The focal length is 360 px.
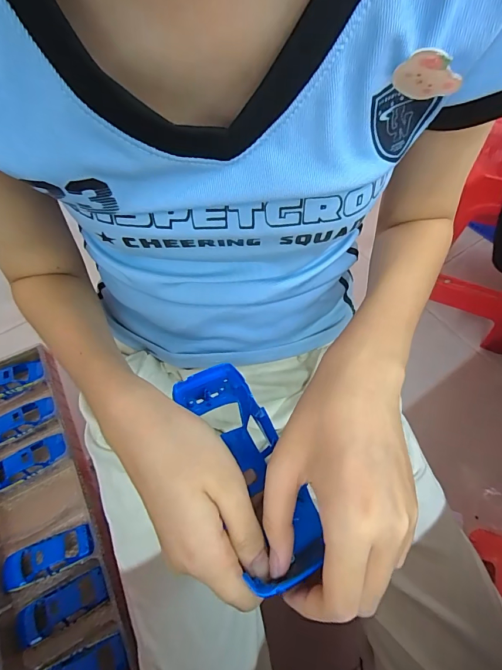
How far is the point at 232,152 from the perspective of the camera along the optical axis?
185 mm

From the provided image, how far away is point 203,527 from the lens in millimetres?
171

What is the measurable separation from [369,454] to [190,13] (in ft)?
0.672

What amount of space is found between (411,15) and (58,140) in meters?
0.167

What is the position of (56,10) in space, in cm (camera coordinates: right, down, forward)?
(-7.1, -11.9, 13.2)

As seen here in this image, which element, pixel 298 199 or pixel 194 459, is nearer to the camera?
pixel 194 459

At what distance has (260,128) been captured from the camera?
17.9 centimetres

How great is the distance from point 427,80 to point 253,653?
467mm

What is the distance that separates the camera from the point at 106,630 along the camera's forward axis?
0.491 m

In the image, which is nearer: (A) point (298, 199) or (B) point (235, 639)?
(A) point (298, 199)

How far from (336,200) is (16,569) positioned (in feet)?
2.140

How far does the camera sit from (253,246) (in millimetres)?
246

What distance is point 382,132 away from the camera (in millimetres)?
197

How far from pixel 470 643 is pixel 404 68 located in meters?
0.459

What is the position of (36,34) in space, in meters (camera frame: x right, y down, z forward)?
(-0.084, -0.118, 0.141)

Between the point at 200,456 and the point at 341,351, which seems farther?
the point at 341,351

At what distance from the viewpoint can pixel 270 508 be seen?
0.607ft

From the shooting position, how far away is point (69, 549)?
0.537 meters

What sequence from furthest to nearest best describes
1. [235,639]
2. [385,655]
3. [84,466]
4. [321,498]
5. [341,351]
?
[84,466] > [385,655] > [235,639] > [341,351] > [321,498]

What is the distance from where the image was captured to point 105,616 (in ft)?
1.671

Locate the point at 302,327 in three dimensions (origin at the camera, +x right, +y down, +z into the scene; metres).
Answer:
(0.051, -0.008, 0.354)

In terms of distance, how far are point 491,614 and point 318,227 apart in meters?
0.403

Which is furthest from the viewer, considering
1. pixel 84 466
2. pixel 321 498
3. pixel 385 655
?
pixel 84 466
